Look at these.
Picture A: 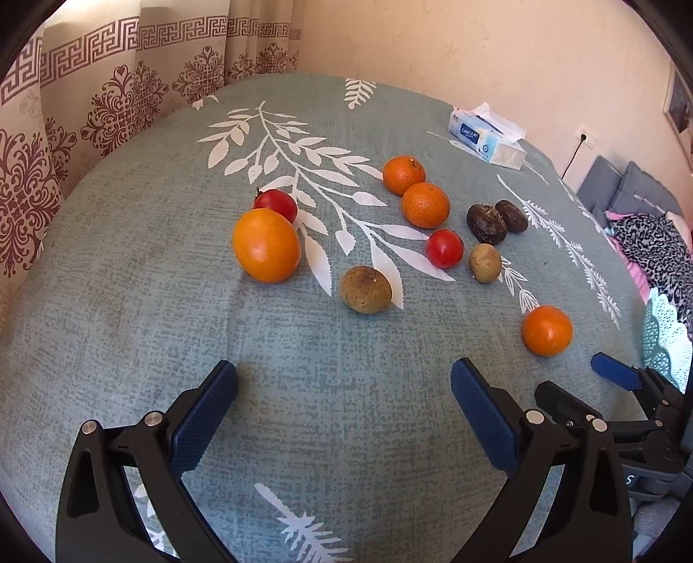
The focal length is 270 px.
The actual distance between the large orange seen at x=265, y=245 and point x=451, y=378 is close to eleven centimetres.
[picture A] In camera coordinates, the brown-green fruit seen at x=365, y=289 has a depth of thirteen centimetres.
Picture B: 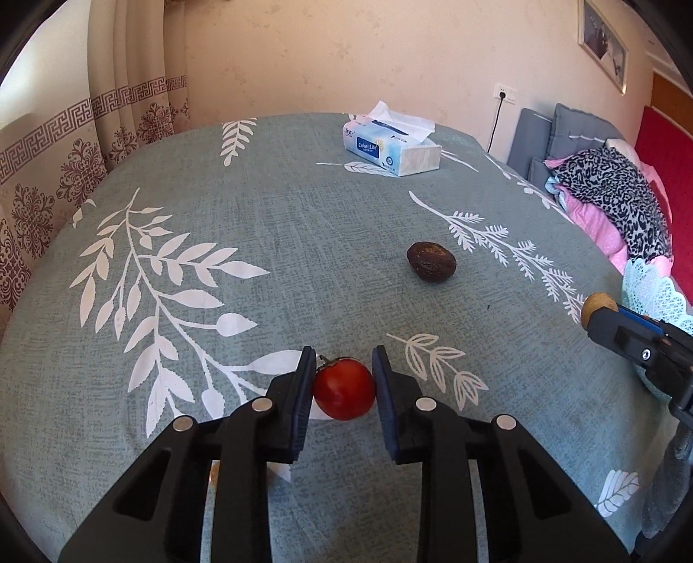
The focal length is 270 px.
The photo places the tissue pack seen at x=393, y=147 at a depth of thirty-one centimetres.
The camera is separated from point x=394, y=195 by twenty-nine centimetres.
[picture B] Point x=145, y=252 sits twenty centimetres from the camera.
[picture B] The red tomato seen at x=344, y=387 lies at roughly ten centimetres from the camera.
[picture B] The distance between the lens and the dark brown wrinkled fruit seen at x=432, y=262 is nineteen centimetres.
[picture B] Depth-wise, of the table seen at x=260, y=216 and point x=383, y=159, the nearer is the table seen at x=260, y=216.
